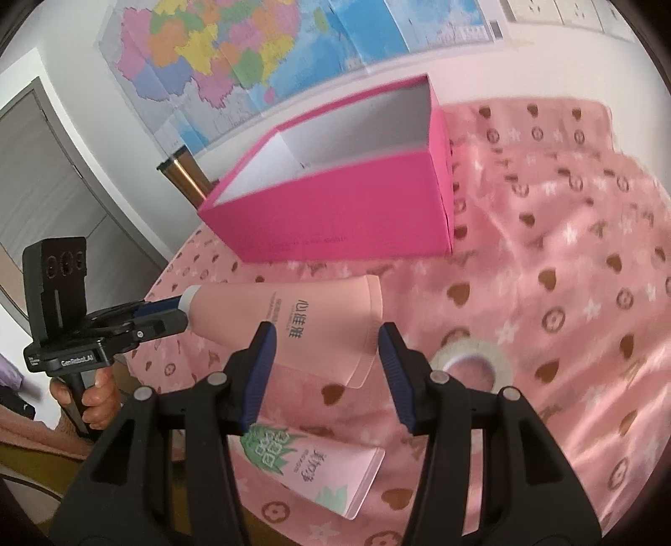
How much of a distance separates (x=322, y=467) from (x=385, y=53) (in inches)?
18.98

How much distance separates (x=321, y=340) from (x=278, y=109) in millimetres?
474

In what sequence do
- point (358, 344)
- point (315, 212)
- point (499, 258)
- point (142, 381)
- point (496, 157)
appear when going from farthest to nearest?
point (142, 381) > point (496, 157) > point (315, 212) > point (499, 258) > point (358, 344)

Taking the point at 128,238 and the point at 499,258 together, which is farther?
the point at 128,238

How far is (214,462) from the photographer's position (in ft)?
0.144

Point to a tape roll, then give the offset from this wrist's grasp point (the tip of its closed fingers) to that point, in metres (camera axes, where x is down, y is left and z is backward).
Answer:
[474,360], offset (0.029, -0.099, -0.015)

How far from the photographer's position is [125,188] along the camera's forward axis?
3.385ft

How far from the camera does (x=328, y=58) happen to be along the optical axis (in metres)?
0.324

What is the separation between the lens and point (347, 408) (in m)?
0.165

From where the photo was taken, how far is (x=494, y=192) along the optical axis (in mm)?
227

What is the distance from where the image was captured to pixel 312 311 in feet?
0.449

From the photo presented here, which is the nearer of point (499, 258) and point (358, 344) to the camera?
point (358, 344)

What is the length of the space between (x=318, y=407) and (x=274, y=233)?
0.185 m

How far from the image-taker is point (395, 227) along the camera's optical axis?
21.2cm

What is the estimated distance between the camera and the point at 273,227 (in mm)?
272

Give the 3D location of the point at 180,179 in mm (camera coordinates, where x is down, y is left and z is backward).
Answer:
(-190, 326, -496)

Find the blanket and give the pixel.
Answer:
(566, 294)

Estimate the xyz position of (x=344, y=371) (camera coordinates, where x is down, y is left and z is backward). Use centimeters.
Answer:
(5.4, -1.0, -12.2)

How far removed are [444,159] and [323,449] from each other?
261 millimetres
